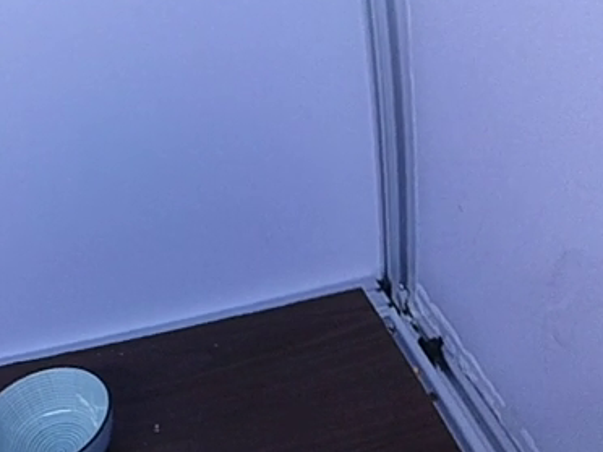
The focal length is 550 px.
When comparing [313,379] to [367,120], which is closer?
[313,379]

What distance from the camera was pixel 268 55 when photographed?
0.48 meters

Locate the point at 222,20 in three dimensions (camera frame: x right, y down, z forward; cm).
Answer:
(-6.6, -18.2, 45.9)

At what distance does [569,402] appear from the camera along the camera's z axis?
13.06 inches

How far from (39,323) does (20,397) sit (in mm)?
158

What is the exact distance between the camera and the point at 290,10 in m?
0.47

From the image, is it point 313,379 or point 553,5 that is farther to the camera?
point 313,379

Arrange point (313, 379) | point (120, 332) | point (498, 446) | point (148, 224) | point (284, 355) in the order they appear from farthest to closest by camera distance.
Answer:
point (120, 332) → point (148, 224) → point (284, 355) → point (313, 379) → point (498, 446)

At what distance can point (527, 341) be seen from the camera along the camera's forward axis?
37.9cm

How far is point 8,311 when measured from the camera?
51.3 centimetres

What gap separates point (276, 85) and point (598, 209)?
309 mm

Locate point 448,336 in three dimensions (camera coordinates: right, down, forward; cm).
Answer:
(14.3, 10.4, 51.4)

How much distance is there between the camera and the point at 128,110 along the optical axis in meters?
0.47

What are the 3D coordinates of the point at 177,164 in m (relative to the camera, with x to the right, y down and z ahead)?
(-0.114, -0.058, 0.501)

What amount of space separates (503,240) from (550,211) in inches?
2.65

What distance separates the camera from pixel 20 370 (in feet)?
1.62

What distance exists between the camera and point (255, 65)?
19.02 inches

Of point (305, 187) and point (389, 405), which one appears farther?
point (305, 187)

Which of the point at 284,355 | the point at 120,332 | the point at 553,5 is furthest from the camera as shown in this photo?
the point at 120,332

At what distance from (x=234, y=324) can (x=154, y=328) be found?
0.301ft

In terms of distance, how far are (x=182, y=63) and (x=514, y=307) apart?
0.34m

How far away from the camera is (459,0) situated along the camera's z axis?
37.4 centimetres

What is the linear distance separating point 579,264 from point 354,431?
204 millimetres
